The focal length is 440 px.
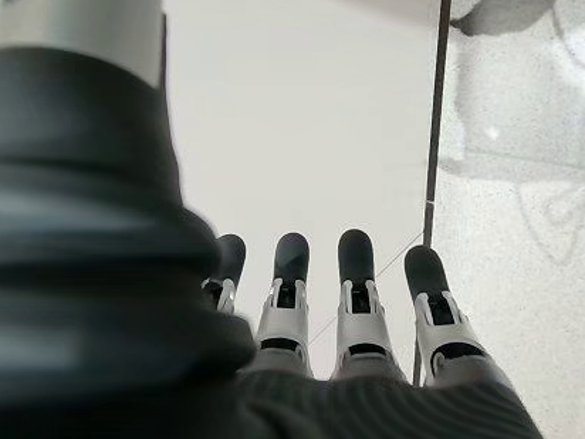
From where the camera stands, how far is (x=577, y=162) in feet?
1.856

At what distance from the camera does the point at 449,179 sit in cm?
65.3

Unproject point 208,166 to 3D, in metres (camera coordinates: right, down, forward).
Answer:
(-0.052, -0.032, 0.270)

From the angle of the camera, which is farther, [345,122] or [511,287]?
[511,287]

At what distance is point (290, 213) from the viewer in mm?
345

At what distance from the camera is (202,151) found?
0.264 meters

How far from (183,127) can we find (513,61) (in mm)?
492

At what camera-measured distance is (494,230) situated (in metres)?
0.650

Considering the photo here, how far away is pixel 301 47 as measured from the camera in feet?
1.019

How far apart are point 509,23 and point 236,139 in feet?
1.487

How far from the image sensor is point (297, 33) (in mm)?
303

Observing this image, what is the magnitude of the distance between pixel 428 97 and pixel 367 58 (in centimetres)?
16.1

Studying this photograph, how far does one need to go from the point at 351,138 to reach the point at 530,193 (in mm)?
351

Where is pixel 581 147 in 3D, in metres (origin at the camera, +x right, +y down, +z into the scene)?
(0.369, -0.094, 0.556)

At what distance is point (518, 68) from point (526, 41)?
0.112ft

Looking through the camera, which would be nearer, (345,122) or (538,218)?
(345,122)

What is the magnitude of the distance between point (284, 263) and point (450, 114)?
554mm

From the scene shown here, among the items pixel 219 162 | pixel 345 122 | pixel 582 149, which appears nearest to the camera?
pixel 219 162

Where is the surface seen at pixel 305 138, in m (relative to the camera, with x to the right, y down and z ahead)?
(0.010, -0.064, 0.340)

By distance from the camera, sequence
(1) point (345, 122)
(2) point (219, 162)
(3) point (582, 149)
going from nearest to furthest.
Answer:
1. (2) point (219, 162)
2. (1) point (345, 122)
3. (3) point (582, 149)

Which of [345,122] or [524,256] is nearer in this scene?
[345,122]

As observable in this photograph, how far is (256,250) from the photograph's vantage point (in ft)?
1.054

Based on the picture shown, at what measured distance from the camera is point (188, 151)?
25.5 centimetres
